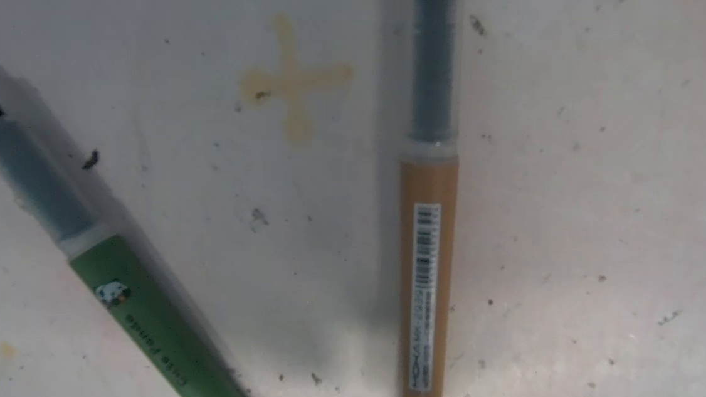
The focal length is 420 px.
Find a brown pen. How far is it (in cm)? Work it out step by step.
Location: (431, 157)
Edges: (400, 170), (457, 171)
Span in the image = √((457 − 400)² + (171 − 170)²) = 57 px
Real span ≈ 1.1 cm
Depth = focal length × real span / span in the image = 420 × 1.1 / 57 = 8.1 cm
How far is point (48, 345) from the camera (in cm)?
12.0
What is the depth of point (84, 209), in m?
0.099
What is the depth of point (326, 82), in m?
0.089
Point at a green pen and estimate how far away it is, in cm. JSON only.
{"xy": [105, 261], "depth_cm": 9.9}
